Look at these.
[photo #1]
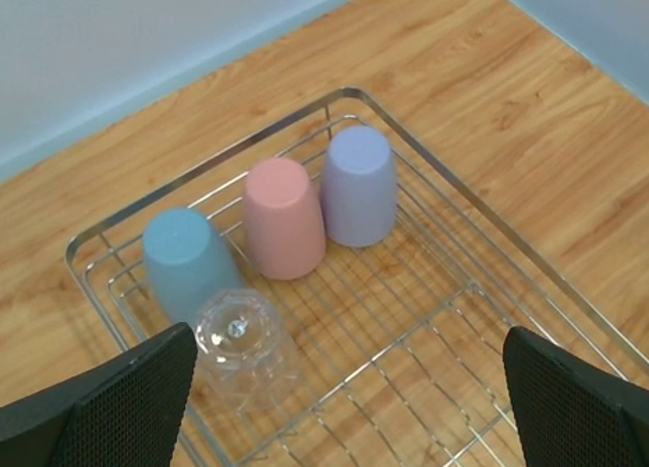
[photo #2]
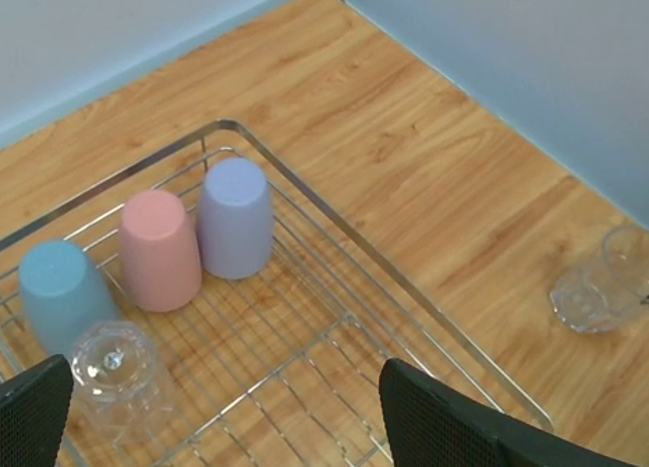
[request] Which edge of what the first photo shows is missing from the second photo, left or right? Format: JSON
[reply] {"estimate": "left"}
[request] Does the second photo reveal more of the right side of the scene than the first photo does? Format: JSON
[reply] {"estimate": "yes"}
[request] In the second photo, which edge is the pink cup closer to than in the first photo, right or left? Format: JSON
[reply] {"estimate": "left"}
